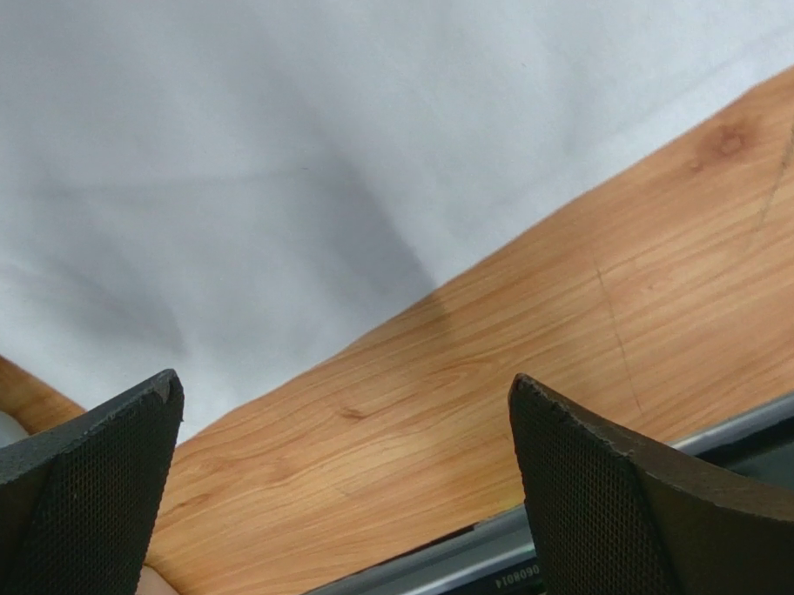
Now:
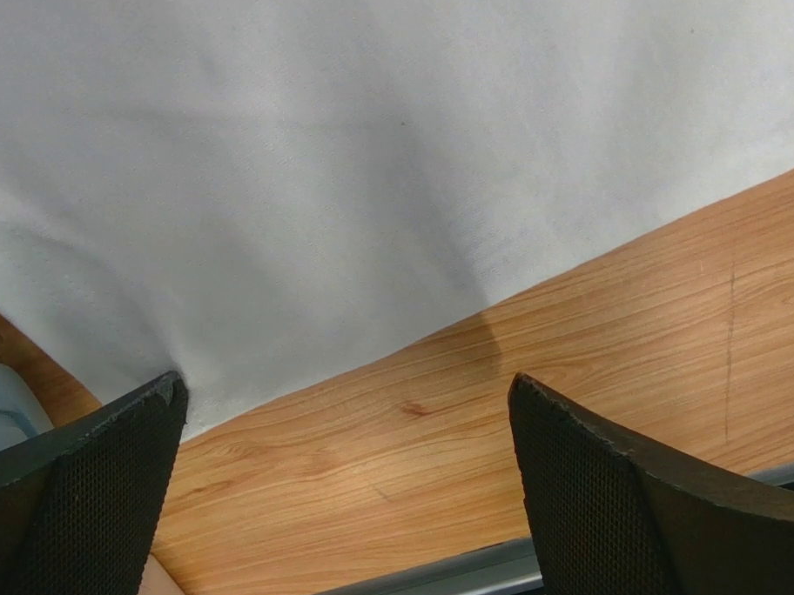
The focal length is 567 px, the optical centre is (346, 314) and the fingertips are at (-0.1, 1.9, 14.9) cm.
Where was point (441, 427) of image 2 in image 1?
[381, 427]
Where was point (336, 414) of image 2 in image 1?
[286, 425]
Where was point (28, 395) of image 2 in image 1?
[24, 433]
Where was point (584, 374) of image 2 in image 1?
[494, 368]
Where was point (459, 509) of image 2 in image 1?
[416, 499]
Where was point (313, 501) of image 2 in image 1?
[285, 505]
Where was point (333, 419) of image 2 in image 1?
[285, 430]
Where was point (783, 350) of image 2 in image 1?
[664, 328]
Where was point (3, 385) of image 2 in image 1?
[0, 428]
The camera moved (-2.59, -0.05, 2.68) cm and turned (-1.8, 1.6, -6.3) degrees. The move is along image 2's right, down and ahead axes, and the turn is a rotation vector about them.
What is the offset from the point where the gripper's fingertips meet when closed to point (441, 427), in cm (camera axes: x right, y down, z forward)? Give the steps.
Match in image 1: (381, 427)
Lens distortion: small
With the camera's turn undone = (381, 427) rotated by (1.8, -1.6, 6.3) degrees = (353, 411)
Parallax in x = 353 - 441 = -88 px
Pixels from centre = 353 - 346 = 7 px
Depth = (focal length * move right - pixels from centre * move ahead) / parallax = (567 * (-2.59) - 7 * 2.68) / (-88) = (-1468.53 - 18.76) / (-88) = -1487.29 / (-88) = 16.9 cm
Right of the camera = (x - centre x) * depth / focal length = (441 - 346) * 16.9 / 567 = 2.8 cm
Down from the camera = (y - centre y) * depth / focal length = (427 - 314) * 16.9 / 567 = 3.4 cm
Offset = (right, down, depth) - fingertips = (2.8, 3.4, 16.9) - (-0.1, 1.9, 14.9) = (2.9, 1.5, 2.0) cm
Would closing now pinch that exact spot? no
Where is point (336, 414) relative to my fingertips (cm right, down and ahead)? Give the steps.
Match in image 1: (286, 425)
Lens distortion: small
With the camera's turn undone = (286, 425) rotated by (1.8, -1.6, 6.3) degrees = (259, 399)
Parallax in x = 259 - 336 = -77 px
Pixels from centre = 259 - 346 = -87 px
Depth = (focal length * move right - pixels from centre * move ahead) / parallax = (567 * (-2.59) - (-87) * 2.68) / (-77) = (-1468.53 - (-233.16)) / (-77) = -1235.37 / (-77) = 16.0 cm
Right of the camera = (x - centre x) * depth / focal length = (336 - 346) * 16.0 / 567 = -0.3 cm
Down from the camera = (y - centre y) * depth / focal length = (414 - 314) * 16.0 / 567 = 2.8 cm
Offset = (right, down, depth) - fingertips = (-0.3, 2.8, 16.0) - (-0.1, 1.9, 14.9) = (-0.2, 0.9, 1.1) cm
Would closing now pinch that exact spot? maybe
